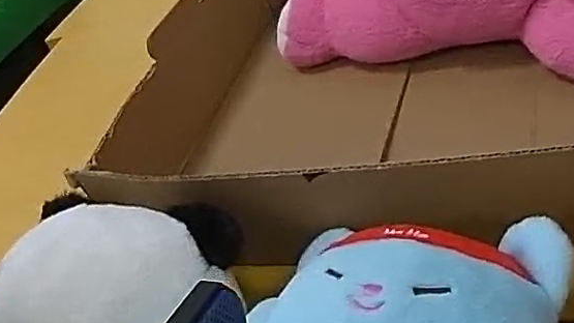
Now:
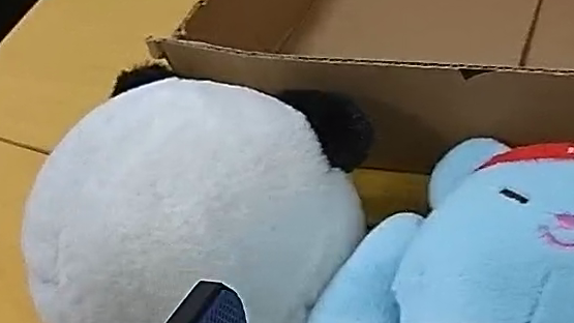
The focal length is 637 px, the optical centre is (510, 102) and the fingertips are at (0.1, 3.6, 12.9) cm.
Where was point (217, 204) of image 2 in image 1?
[112, 307]
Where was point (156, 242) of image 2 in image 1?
out of view
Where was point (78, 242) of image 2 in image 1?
out of view
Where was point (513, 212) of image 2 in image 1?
[330, 287]
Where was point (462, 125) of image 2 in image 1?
[322, 220]
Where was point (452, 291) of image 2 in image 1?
out of view
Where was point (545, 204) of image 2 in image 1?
[354, 277]
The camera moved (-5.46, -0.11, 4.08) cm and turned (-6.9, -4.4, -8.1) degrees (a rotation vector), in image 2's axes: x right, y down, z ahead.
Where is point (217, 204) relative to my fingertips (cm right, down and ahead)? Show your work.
In image 1: (112, 307)
Lens distortion: too large to triangulate
Estimated depth: about 19.7 cm
Right of the camera: about -9.9 cm
Down from the camera: about 3.4 cm
From the fingertips = (right, down, depth) - fingertips = (-9.9, 3.4, 19.7) - (0.1, 3.6, 12.9) = (-10.0, -0.2, 6.8) cm
Would closing now pinch that exact spot? no
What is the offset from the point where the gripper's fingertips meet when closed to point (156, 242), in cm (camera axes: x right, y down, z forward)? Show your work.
In image 1: out of view, so can't triangulate
Estimated depth: about 18.7 cm
Right of the camera: about -11.9 cm
Down from the camera: about 4.7 cm
From the fingertips = (right, down, depth) - fingertips = (-11.9, 4.7, 18.7) - (0.1, 3.6, 12.9) = (-12.0, 1.1, 5.8) cm
Would closing now pinch that exact spot? no
